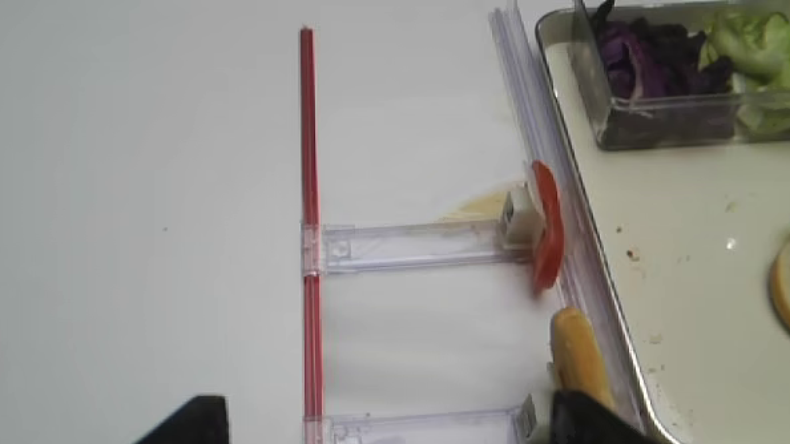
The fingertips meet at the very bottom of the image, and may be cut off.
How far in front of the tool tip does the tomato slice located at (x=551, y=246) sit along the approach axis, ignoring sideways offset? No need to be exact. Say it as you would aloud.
two hundred sixty-one millimetres

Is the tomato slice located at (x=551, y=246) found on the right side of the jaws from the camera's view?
yes

